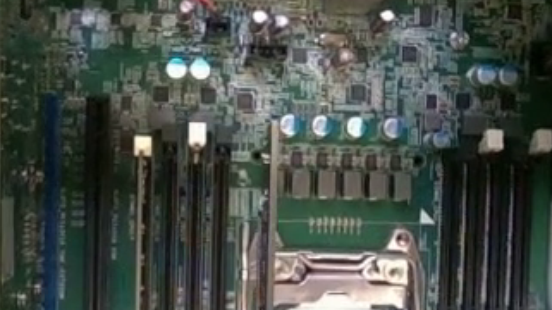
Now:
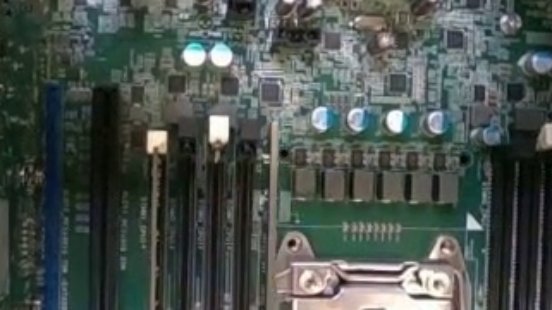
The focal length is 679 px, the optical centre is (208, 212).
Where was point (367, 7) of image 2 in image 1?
[331, 26]
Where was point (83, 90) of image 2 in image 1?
[78, 99]
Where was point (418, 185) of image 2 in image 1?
[376, 183]
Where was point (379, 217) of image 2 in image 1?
[341, 213]
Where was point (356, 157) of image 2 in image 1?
[321, 159]
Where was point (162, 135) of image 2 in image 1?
[147, 139]
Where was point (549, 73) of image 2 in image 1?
[493, 83]
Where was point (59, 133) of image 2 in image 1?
[57, 137]
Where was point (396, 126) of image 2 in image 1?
[356, 131]
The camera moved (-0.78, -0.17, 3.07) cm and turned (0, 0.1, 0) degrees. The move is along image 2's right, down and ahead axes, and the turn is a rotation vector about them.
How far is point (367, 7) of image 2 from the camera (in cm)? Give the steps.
Match in image 1: (331, 26)
Lens distortion: small
Without the rotation = (331, 26) rotated by (0, -0.1, 0) degrees = (330, 26)
Shift in x = 330 - 367 = -37 px
Pixels from centre = 330 - 208 = 122 px
Depth = (focal length * move right - pixels from centre * move ahead) / shift = (679 * (-0.78) - 122 * 3.07) / (-37) = (-529.62 - 374.54) / (-37) = -904.16 / (-37) = 24.4 cm
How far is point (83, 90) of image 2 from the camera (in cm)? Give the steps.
Match in image 1: (78, 99)
Lens distortion: small
Without the rotation = (78, 99) rotated by (0, -0.1, 0) degrees = (77, 99)
Shift in y = 99 - 90 = 9 px, too small to triangulate
Depth: about 23.8 cm
